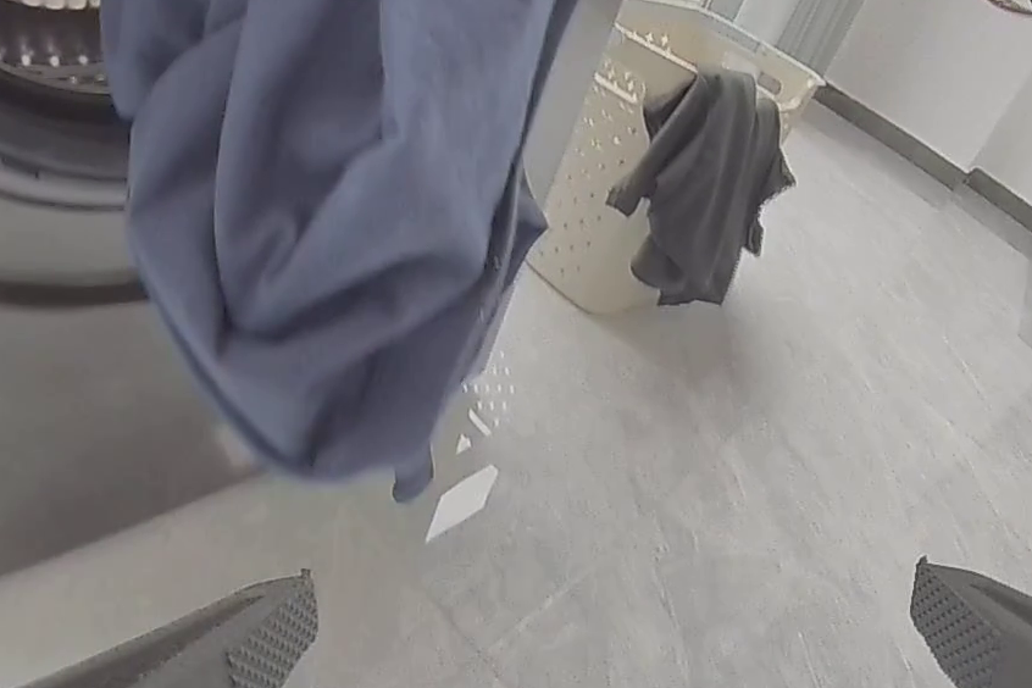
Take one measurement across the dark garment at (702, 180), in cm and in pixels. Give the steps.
Real size ≈ 26.3 cm
Edges: (657, 300), (744, 72)
Size in pixels = √((744 - 657)² + (300 - 72)²) = 244 px
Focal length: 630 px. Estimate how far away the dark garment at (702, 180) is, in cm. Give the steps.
Distance from the camera = focal length × real size / size in pixels = 630 × 26.3 / 244 = 67.9 cm
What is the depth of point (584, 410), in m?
0.688
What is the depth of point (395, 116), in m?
0.133
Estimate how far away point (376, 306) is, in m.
0.158
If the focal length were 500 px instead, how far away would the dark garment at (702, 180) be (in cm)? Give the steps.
Distance from the camera = focal length × real size / size in pixels = 500 × 26.3 / 244 = 53.9 cm
